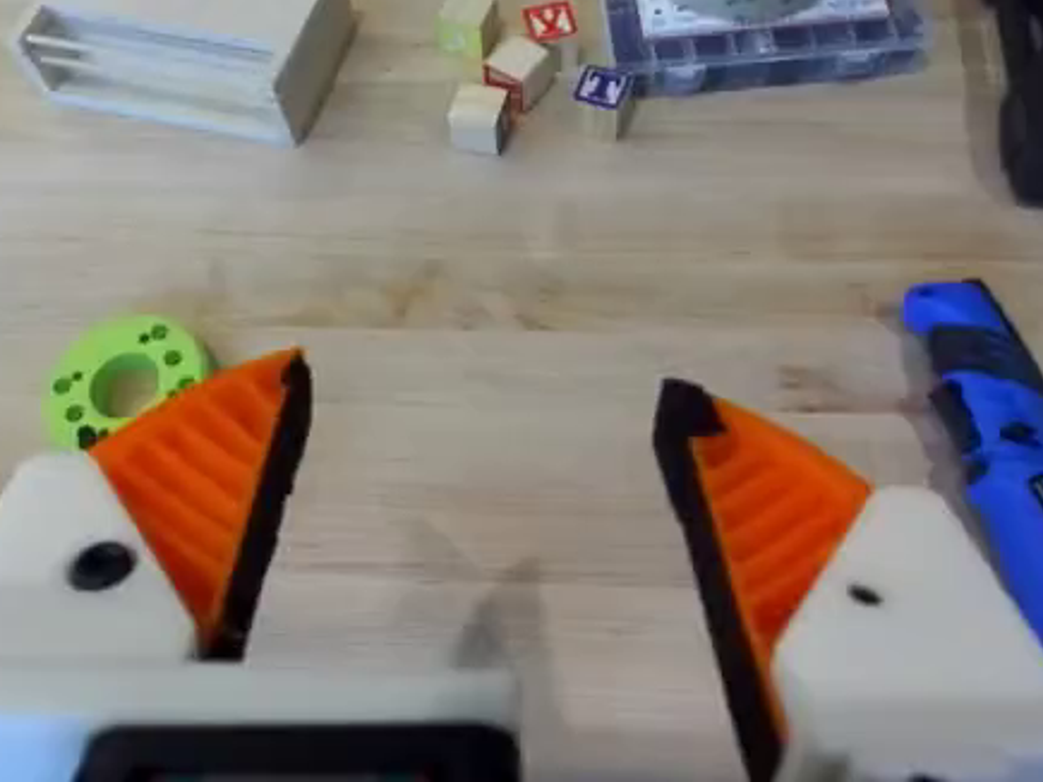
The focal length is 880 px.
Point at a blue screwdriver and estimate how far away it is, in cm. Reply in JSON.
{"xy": [1027, 483], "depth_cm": 38.9}
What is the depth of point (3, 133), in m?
0.58
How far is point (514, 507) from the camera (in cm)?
44.2
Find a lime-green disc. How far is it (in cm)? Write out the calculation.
Position in the image: (128, 375)
Endpoints: (44, 413), (187, 329)
Size in pixels = √((187 - 44)² + (413 - 329)²) = 166 px
Actual size ≈ 8.5 cm
Depth = focal length · actual size / size in pixels = 880 · 8.5 / 166 = 45.1 cm
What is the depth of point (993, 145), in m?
0.52
